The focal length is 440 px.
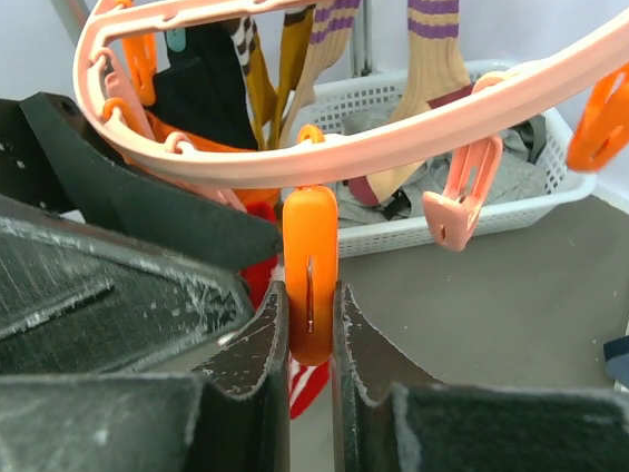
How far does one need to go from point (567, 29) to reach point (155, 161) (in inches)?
22.21

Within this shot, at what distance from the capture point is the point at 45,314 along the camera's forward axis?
0.348ft

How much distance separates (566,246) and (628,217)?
0.336 ft

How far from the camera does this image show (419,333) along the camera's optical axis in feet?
1.631

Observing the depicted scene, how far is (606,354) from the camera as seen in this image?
43.3cm

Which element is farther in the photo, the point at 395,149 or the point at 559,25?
the point at 559,25

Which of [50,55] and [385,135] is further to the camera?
[50,55]

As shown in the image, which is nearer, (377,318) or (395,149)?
(395,149)

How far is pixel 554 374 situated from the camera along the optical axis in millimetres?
454

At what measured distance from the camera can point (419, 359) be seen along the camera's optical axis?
0.480 meters

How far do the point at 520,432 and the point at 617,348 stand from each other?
1.632ft

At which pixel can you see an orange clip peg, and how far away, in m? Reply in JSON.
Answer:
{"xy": [311, 263], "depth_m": 0.127}

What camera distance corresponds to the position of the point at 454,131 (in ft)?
0.355

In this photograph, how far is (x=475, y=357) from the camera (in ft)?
1.554

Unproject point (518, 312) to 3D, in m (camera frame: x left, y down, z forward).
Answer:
(-0.237, 0.089, 0.498)

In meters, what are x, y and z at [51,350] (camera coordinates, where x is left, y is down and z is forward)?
(0.064, 0.028, 0.108)

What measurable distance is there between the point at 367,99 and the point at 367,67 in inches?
8.52

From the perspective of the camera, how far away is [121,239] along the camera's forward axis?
4.28 inches
